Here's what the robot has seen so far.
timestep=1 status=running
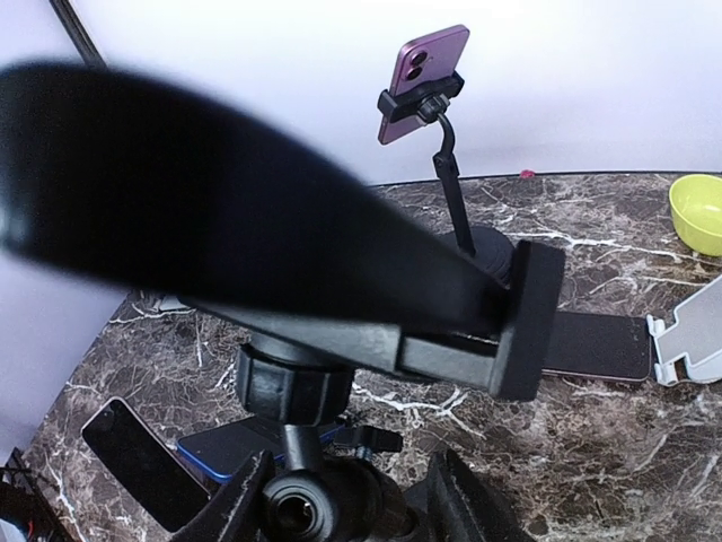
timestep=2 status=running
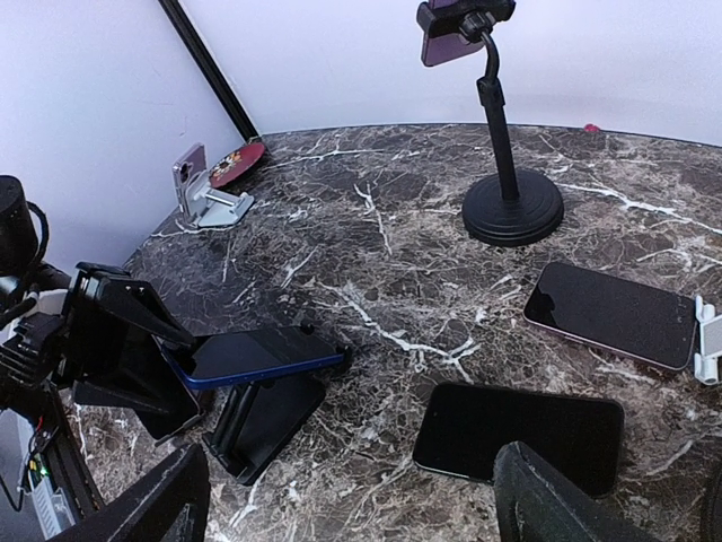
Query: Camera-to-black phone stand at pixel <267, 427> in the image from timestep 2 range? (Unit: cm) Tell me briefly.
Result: 32.2 cm from the camera.
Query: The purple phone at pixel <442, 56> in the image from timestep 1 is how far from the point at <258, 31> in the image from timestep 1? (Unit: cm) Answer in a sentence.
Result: That's roughly 40.2 cm.
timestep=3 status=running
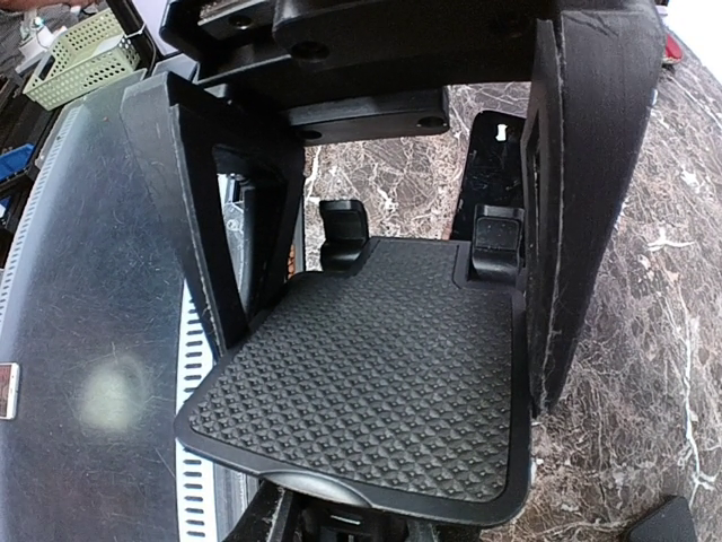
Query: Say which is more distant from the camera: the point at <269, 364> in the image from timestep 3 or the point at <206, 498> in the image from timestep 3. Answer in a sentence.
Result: The point at <206, 498> in the image from timestep 3 is the farther one.
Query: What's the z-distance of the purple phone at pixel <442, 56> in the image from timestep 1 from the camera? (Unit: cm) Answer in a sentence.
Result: The camera is 27.9 cm from the purple phone at pixel <442, 56> in the image from timestep 1.
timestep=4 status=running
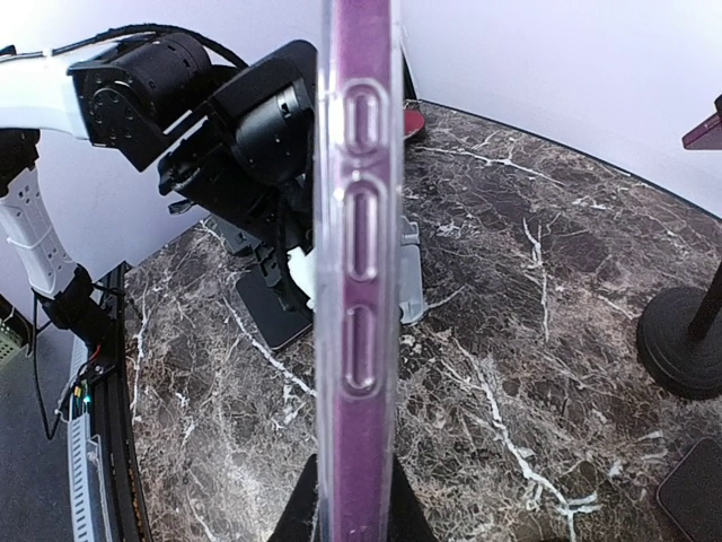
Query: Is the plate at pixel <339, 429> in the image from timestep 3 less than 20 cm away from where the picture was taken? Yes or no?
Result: yes
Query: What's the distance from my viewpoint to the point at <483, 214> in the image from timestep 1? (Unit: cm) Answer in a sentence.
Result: Its depth is about 50.4 cm.
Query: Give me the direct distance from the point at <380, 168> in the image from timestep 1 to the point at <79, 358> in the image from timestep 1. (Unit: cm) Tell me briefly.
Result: Straight line: 73.5 cm.
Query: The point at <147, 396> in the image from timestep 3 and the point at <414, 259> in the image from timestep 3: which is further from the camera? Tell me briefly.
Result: the point at <147, 396> in the image from timestep 3
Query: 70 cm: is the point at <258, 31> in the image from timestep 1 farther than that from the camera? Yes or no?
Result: no
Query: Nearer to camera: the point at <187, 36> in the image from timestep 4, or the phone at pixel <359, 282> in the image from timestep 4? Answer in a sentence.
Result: The phone at pixel <359, 282> in the image from timestep 4 is in front.
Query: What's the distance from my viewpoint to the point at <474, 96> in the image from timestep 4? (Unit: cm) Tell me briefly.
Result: Maybe 64.6 cm.
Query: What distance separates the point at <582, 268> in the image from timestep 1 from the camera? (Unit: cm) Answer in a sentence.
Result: That's 37.7 cm.
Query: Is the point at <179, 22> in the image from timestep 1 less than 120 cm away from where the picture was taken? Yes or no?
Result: yes
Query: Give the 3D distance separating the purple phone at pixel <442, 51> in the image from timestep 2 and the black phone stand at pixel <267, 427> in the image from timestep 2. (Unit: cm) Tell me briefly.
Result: Just about 37.6 cm.
